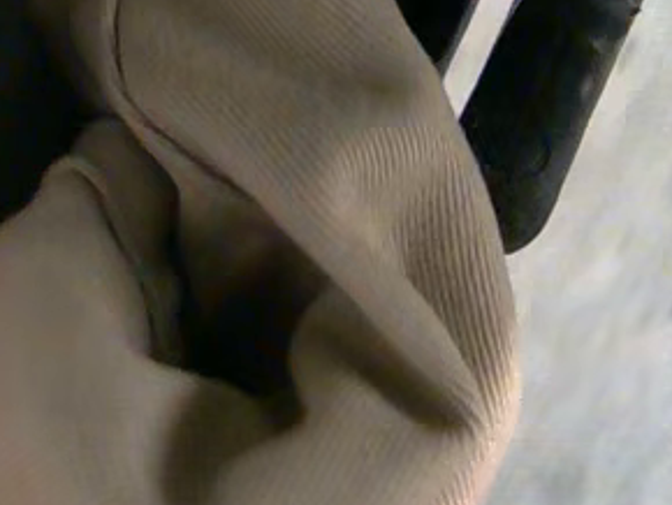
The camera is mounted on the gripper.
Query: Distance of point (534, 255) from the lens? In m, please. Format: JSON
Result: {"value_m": 0.491}
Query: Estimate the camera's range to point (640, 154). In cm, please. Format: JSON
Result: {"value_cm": 49.6}
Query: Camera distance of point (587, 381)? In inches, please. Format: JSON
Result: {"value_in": 19.3}
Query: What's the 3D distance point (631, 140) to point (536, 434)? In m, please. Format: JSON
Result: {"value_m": 0.160}
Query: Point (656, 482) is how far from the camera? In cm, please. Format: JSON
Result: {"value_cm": 48.9}
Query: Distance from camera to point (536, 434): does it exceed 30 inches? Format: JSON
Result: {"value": false}
